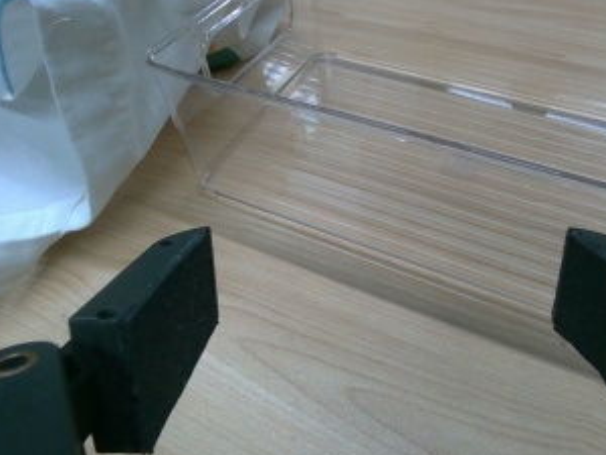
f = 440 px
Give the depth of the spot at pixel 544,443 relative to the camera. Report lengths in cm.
14.8
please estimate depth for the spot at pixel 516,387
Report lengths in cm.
16.1
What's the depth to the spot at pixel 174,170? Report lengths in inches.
10.2
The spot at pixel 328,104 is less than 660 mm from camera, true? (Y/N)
Y.
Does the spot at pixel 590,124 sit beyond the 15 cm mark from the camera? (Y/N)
Y.
